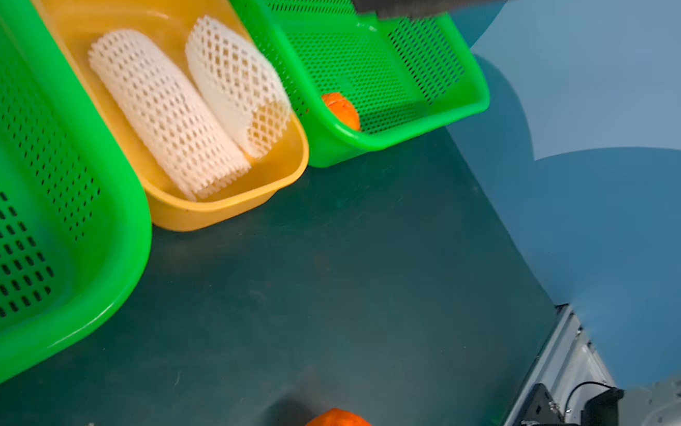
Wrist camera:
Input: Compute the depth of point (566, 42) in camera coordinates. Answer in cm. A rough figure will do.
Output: 53 centimeters
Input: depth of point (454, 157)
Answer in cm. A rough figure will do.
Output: 59 centimeters
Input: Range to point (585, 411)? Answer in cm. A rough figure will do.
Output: 37 centimeters
